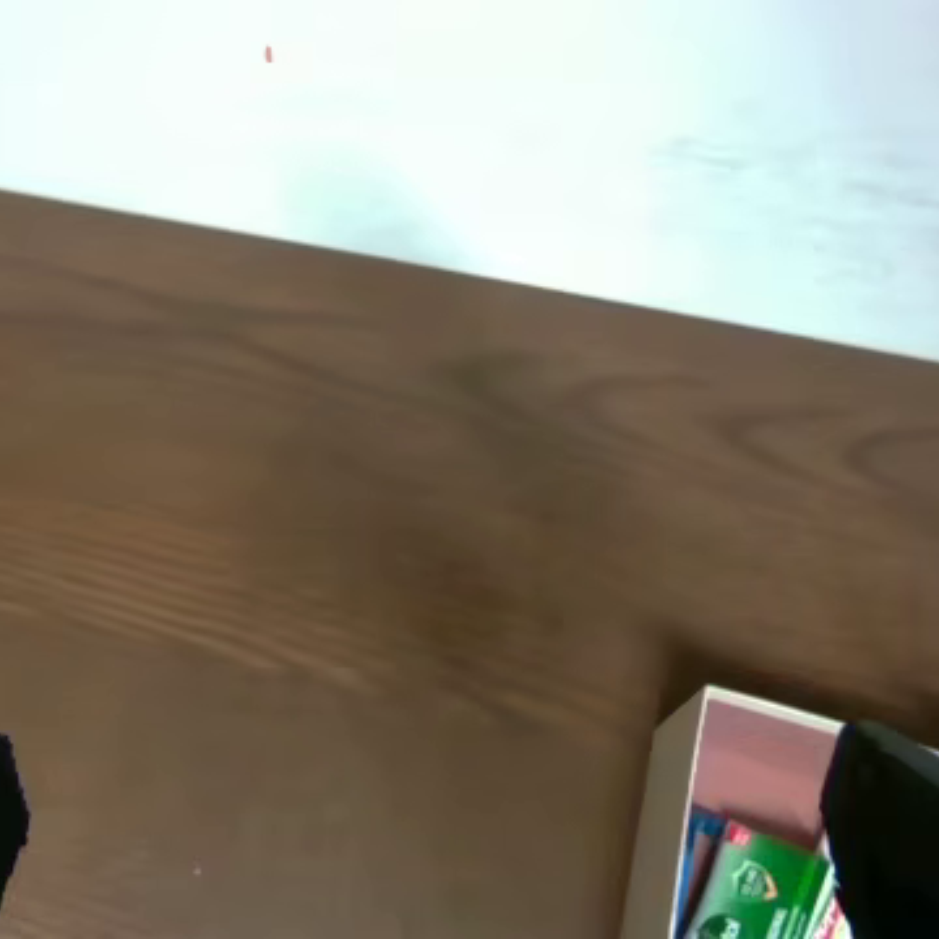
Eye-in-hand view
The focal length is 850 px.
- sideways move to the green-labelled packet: right: 0.18 meters
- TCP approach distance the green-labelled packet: 0.22 meters
